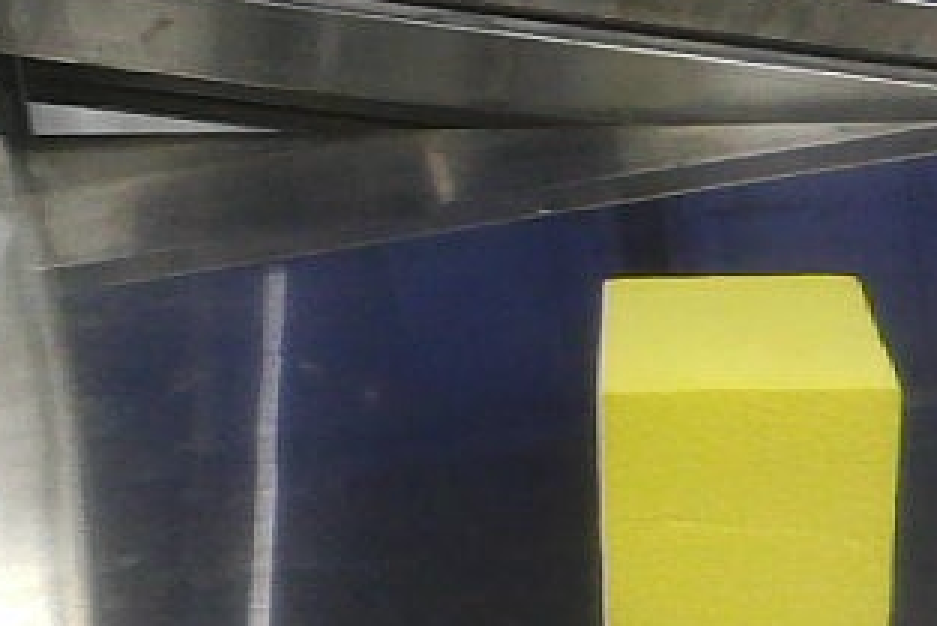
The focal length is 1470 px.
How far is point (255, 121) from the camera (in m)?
0.75
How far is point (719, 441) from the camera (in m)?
0.29
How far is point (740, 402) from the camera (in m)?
0.29
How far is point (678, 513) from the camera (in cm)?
29.6
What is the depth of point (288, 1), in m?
0.68
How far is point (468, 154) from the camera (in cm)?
68.1
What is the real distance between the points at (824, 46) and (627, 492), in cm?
45.5
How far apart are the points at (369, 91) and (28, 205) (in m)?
0.17
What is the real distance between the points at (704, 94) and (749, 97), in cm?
2.1
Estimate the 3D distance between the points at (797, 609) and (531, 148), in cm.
41.5
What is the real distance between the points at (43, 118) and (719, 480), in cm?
53.3
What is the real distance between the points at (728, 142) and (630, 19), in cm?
7.9
